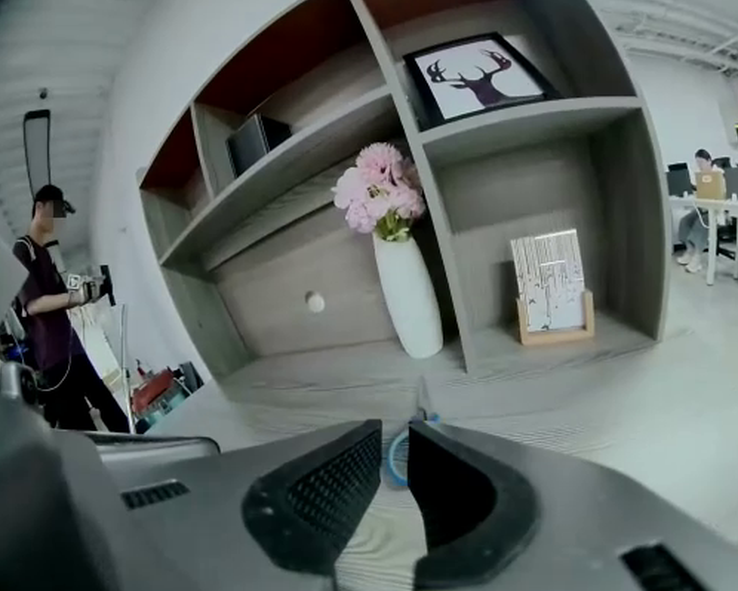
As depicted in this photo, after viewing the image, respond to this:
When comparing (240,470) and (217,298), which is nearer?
(240,470)

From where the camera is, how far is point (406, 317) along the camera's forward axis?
317 mm

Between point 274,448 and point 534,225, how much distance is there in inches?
15.11

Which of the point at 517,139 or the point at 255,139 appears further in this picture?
the point at 255,139

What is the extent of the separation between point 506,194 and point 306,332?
48.3cm

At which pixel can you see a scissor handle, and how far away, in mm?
(397, 453), 181 mm

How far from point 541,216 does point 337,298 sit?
38.9cm

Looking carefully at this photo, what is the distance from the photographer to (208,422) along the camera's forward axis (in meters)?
0.345

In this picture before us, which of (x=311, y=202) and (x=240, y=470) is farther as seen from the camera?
(x=311, y=202)

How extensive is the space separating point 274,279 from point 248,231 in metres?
0.119

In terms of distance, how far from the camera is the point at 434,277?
36.3cm

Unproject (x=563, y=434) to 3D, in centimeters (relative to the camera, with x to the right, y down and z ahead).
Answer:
(16.2, 11.6, 12.6)

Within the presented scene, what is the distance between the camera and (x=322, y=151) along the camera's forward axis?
0.281 metres

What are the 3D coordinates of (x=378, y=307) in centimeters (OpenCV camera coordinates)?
(1.8, 2.2, 42.5)

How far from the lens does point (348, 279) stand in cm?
43.2

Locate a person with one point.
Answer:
[52, 331]

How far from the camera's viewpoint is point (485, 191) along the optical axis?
0.295 metres

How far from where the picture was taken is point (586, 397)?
14.4 centimetres

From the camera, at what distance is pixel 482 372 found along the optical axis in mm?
248
